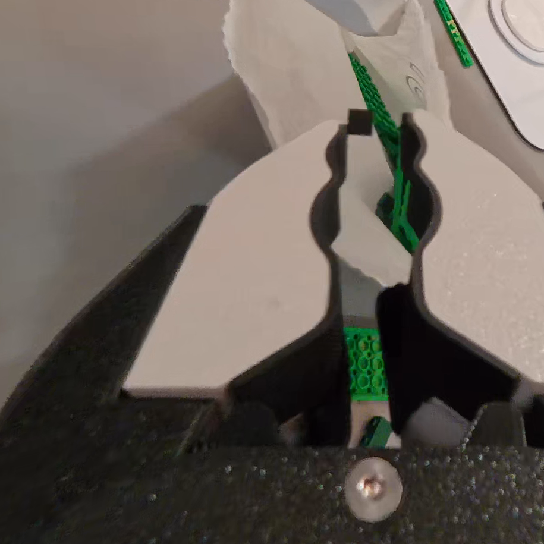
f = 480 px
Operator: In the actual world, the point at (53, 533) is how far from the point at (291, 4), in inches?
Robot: 6.1
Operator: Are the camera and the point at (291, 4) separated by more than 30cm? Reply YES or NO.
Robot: NO
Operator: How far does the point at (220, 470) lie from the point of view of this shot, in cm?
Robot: 6.0
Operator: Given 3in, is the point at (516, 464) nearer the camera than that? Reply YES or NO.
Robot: YES
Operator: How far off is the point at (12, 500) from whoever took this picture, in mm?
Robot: 68
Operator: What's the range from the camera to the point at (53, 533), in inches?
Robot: 2.4
